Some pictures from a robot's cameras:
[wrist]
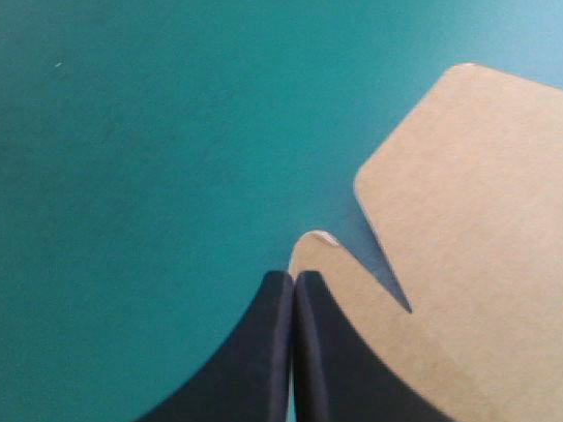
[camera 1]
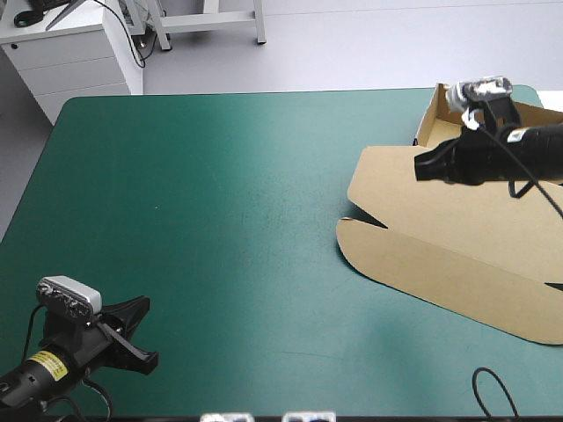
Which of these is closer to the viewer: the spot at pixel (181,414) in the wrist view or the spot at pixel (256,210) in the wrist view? The spot at pixel (181,414) in the wrist view is closer.
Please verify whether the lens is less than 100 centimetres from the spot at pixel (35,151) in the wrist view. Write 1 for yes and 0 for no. 1
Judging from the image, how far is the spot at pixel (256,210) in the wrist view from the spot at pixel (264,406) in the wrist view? I'd say 37.5 centimetres.
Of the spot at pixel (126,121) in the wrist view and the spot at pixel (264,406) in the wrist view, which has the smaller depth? The spot at pixel (264,406) in the wrist view, it seems.
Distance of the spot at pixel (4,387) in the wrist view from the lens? It's roughly 44.2 centimetres from the lens.
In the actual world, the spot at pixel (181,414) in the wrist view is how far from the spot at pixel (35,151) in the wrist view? 46.4 centimetres or so.
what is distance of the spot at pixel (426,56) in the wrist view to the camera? Looks like 45.0 centimetres.
